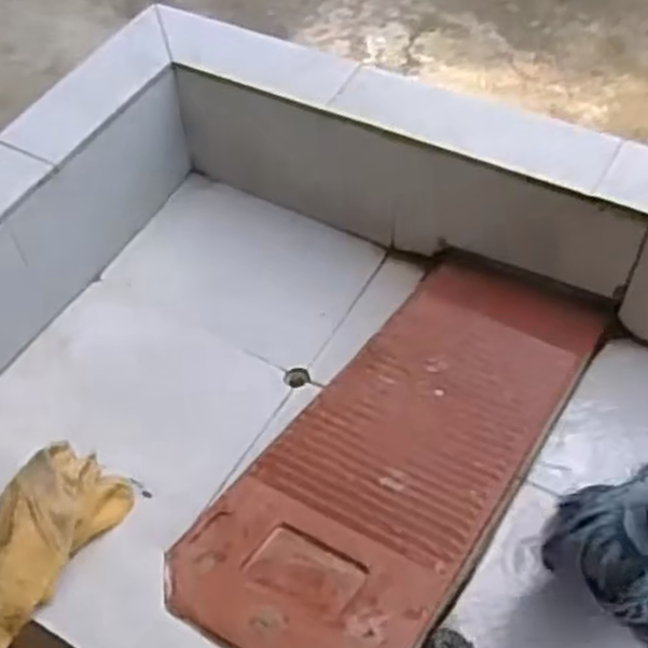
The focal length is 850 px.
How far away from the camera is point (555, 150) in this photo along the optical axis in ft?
2.880

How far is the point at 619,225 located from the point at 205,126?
50.7 centimetres

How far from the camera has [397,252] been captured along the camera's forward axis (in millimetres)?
1045

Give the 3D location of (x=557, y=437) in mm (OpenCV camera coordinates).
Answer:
(233, 114, 872)

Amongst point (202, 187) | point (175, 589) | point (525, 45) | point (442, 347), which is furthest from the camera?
point (525, 45)

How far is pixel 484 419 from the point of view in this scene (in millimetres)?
780

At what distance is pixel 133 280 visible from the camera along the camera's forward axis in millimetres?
1011

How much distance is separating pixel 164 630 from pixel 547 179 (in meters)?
0.567

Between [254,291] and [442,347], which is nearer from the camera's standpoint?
[442,347]

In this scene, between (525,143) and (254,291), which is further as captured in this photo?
(254,291)

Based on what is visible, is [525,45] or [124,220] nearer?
[124,220]

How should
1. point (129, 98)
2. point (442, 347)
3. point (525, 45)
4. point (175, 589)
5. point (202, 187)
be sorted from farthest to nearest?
1. point (525, 45)
2. point (202, 187)
3. point (129, 98)
4. point (442, 347)
5. point (175, 589)

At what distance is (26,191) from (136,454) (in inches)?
11.83

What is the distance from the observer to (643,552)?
0.598m

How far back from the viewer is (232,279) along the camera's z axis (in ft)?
3.324

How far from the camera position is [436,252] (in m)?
1.017

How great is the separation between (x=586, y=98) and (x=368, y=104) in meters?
1.543

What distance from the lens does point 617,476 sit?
2.769ft

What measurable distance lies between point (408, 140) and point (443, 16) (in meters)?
1.731

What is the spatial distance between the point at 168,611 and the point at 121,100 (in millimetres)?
597

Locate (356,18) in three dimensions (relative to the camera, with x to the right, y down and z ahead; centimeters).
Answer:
(8.9, -89.4, 252.1)

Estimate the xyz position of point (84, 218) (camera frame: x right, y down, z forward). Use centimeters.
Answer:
(-27.6, -12.1, 95.7)

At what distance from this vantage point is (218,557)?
63.9 centimetres
